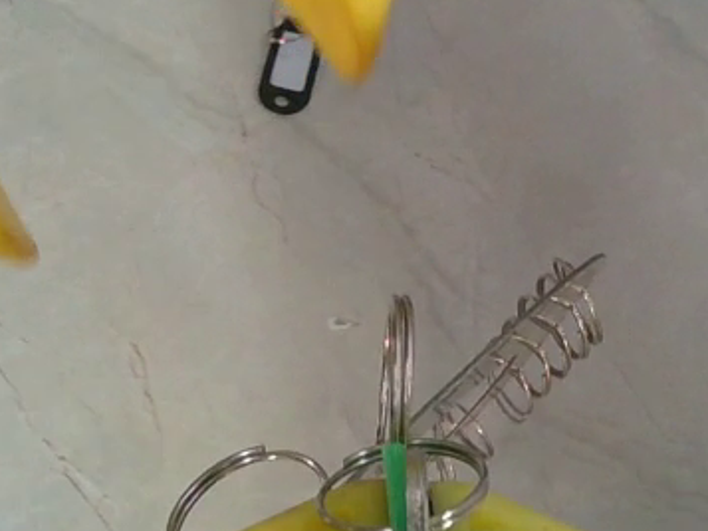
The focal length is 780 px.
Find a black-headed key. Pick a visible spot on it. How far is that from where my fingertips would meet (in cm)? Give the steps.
Where the fingertips would meet: at (409, 528), depth: about 9.3 cm
Black-headed key: at (284, 72), depth: about 33.0 cm
Forward = object depth - fingertip depth = 33.0 - 9.3 = 23.7 cm
Right of the fingertips: about -4.9 cm
Down from the fingertips: about -10.4 cm
Distance = sqrt(forward^2 + right^2 + down^2) = sqrt(23.7^2 + (-4.9)^2 + (-10.4)^2) = 26.3 cm
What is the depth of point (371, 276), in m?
0.30
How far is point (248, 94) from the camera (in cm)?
32.5
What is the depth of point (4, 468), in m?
0.25
